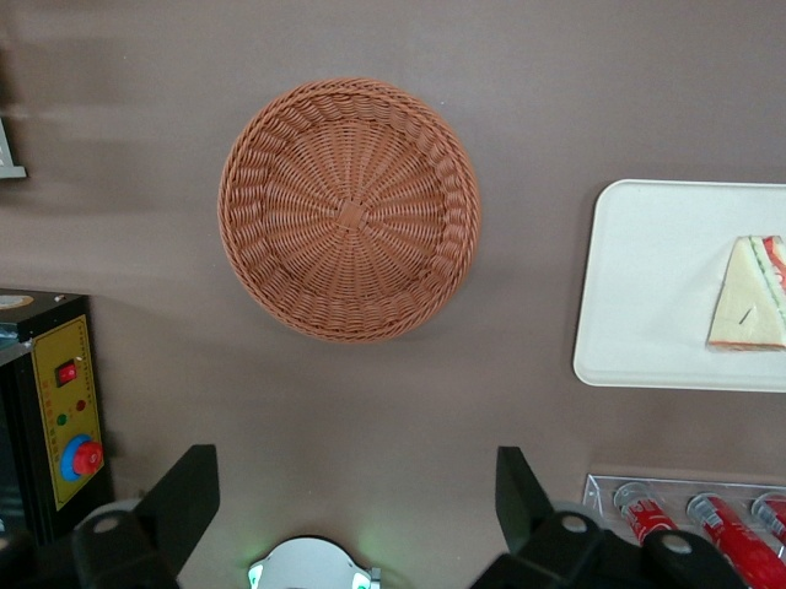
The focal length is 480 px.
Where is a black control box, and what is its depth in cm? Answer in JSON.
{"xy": [54, 405], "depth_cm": 56.8}
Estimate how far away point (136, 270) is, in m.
0.613
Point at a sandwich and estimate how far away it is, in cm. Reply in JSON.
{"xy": [749, 300], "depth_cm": 57.7}
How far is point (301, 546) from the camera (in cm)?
69.6
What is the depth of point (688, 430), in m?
0.652
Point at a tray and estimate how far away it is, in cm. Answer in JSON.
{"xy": [651, 284], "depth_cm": 59.6}
